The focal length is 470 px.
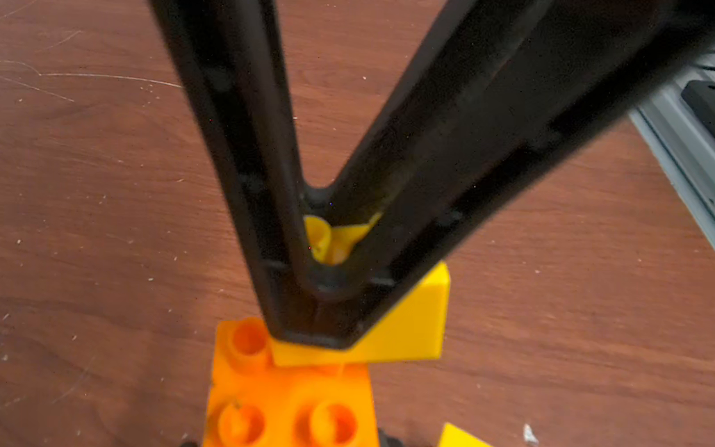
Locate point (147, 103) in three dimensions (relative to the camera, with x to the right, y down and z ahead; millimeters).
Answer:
(-128, -68, 264)

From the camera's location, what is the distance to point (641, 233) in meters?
0.24

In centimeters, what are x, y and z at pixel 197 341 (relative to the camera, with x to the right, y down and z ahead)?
(-5.9, 4.0, 16.5)

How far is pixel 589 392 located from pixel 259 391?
13.1 cm

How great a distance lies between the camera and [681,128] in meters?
0.33

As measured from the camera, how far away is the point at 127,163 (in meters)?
0.22

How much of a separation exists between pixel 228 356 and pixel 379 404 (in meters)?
0.08

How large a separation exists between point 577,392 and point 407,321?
0.368 ft

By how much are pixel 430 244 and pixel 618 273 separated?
18.2 cm

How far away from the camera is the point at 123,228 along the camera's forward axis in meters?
0.20

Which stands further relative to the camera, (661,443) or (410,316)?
(661,443)

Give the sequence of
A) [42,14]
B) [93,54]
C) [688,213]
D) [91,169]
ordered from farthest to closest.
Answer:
1. [42,14]
2. [93,54]
3. [688,213]
4. [91,169]

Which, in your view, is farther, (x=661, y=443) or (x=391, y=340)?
(x=661, y=443)

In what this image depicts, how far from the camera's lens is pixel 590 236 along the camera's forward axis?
0.24 meters

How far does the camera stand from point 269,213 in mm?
68

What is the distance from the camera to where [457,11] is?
79 millimetres

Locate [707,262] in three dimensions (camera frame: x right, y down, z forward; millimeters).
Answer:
(154, 15, 237)

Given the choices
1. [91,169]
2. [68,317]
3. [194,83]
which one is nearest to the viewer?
[194,83]

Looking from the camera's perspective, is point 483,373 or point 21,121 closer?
point 483,373

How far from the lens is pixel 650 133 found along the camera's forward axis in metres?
0.34

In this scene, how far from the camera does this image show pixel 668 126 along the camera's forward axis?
1.120 ft

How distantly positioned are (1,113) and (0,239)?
10.1 cm

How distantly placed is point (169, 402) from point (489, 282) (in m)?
0.13
